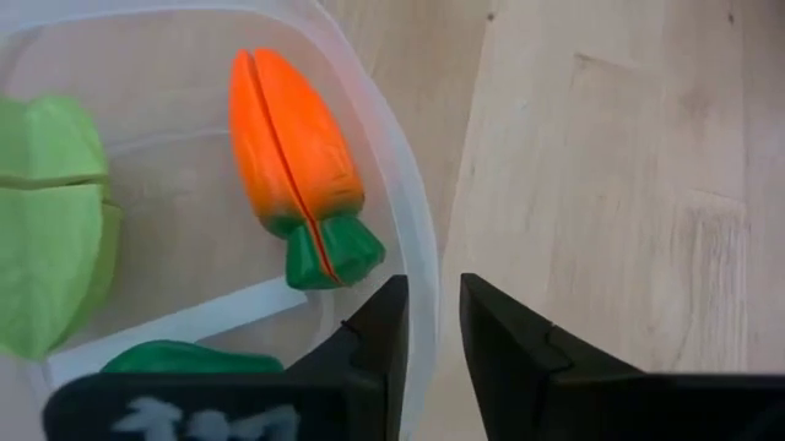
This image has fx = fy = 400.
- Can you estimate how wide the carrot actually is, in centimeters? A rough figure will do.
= 4
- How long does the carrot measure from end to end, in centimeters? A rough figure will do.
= 8
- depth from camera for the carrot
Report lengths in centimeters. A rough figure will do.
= 12
